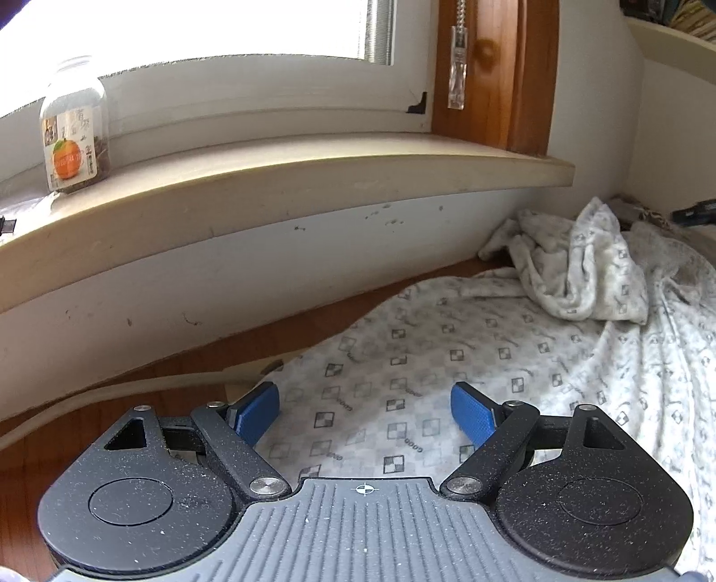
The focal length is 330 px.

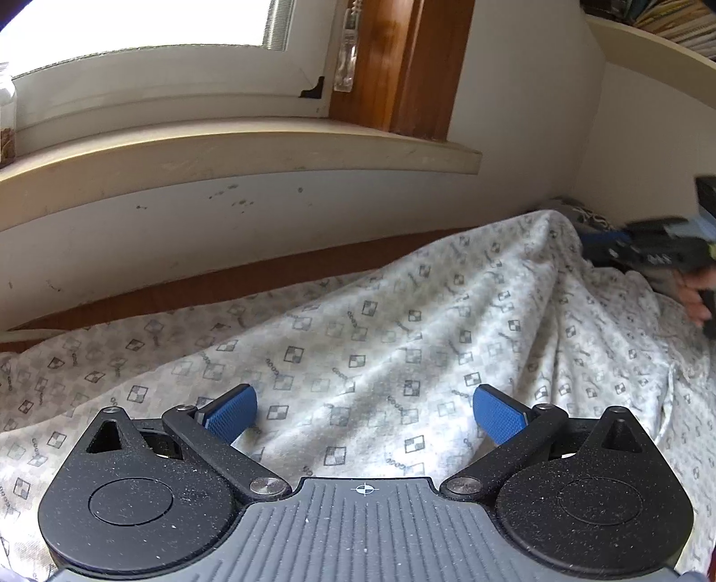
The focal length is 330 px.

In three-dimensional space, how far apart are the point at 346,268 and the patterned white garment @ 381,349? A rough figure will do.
About 4 in apart.
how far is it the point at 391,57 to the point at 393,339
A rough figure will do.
It comes to 10 in.
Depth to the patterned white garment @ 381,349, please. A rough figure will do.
7 in from the camera.
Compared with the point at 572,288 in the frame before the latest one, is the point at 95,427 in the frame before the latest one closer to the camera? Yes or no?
Yes.
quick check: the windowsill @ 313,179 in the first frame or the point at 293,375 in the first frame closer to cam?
The windowsill @ 313,179 in the first frame is the nearer one.
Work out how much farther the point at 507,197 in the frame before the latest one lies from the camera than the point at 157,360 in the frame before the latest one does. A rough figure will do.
Roughly 5 in.
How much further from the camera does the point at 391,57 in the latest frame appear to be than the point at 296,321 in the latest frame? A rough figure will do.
Approximately 2 in.
